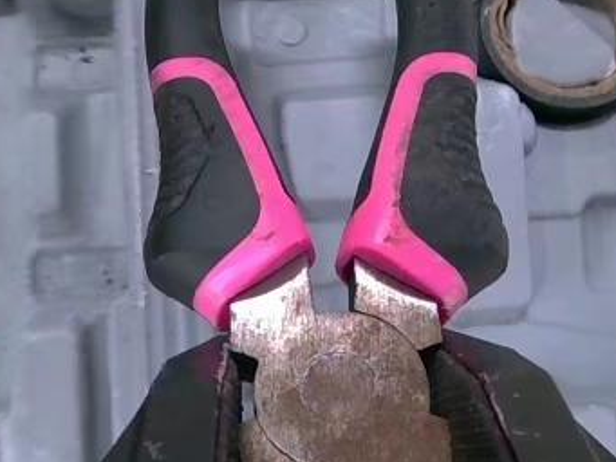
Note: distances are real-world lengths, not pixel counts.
The distance from the spot at pixel (x=2, y=417) to the spot at pixel (x=102, y=101) is 8.3 centimetres.
The spot at pixel (x=24, y=103) has a depth from the camera of 18.1 centimetres.
Between the spot at pixel (x=177, y=6) and the spot at pixel (x=102, y=101), the more distant from the lens is the spot at pixel (x=102, y=101).
distance from the spot at pixel (x=280, y=379) to the spot at pixel (x=177, y=6) is roughly 6.1 centimetres
The spot at pixel (x=293, y=437) has a depth from the camera of 7.8 centimetres.
Seen from the camera, the spot at pixel (x=2, y=417) lies at a depth of 16.7 centimetres.
